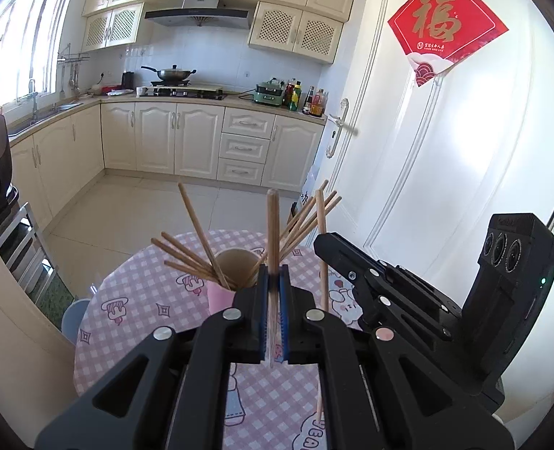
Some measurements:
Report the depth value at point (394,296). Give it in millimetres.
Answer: approximately 107 millimetres
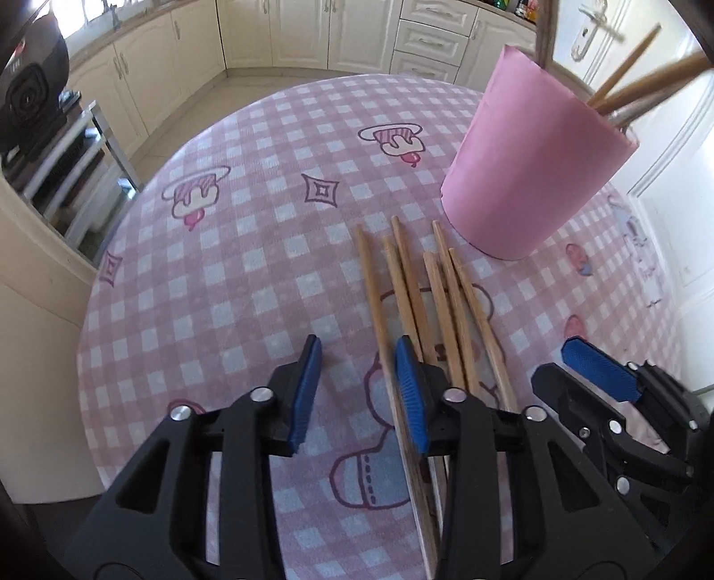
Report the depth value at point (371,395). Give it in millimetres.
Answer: approximately 116 millimetres
